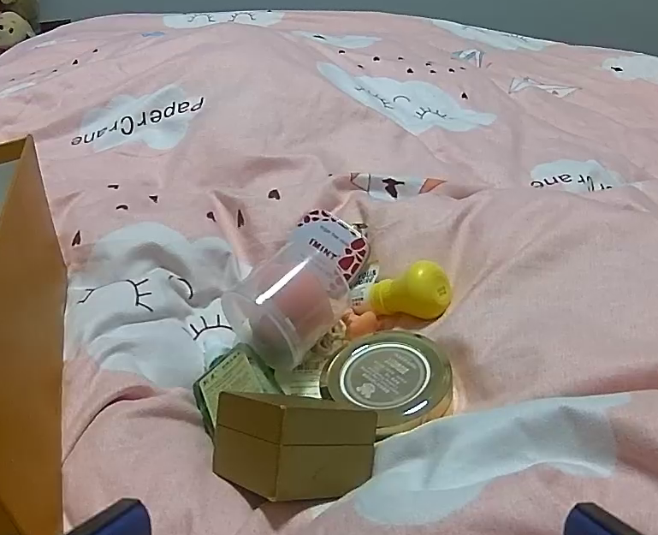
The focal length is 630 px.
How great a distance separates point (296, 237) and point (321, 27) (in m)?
0.862

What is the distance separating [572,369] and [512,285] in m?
0.084

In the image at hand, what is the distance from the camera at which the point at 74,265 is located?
0.473m

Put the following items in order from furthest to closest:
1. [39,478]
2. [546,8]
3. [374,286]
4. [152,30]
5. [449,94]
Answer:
[546,8], [152,30], [449,94], [374,286], [39,478]

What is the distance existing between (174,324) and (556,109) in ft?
2.277

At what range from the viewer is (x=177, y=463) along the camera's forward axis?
0.987ft

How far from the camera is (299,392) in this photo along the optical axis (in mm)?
378

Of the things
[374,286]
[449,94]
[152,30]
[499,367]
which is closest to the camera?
[499,367]

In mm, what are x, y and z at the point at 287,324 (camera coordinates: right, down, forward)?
(-24, 33, 372)

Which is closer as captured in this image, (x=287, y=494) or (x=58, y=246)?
(x=287, y=494)

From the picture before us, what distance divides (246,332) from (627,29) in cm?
215.6

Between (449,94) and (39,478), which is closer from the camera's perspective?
(39,478)

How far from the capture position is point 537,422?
25.8cm

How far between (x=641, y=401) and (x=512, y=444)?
0.060 metres

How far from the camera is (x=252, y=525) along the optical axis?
0.267 metres

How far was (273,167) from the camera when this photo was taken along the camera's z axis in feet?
2.061

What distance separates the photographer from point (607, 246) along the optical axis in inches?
15.53

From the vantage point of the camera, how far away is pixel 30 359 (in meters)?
0.301

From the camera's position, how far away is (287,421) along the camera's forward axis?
0.890 feet

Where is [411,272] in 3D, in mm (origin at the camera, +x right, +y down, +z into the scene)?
(53, 3, 414)

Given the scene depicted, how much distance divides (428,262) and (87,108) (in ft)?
1.725

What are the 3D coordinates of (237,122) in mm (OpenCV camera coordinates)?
(-98, -156, 674)

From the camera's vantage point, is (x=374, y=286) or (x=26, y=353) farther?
(x=374, y=286)
